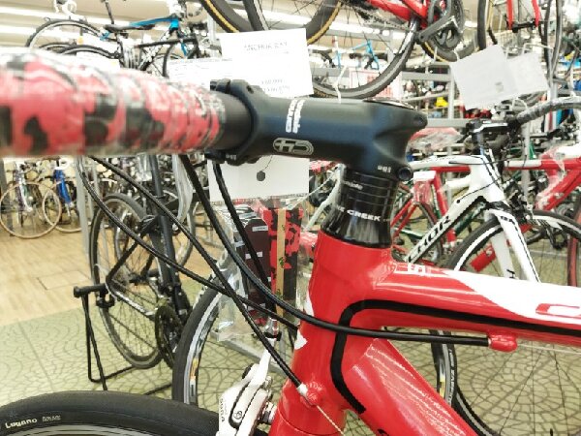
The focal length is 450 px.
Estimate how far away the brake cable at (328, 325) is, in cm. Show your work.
Edges: (179, 154), (467, 344)
Real span ≈ 19.5 cm
Apparent span = sqrt((467 - 179)^2 + (344 - 154)^2) = 345 px
Distance from the camera = focal length * real span / apparent span = 450 * 19.5 / 345 = 25.4 cm
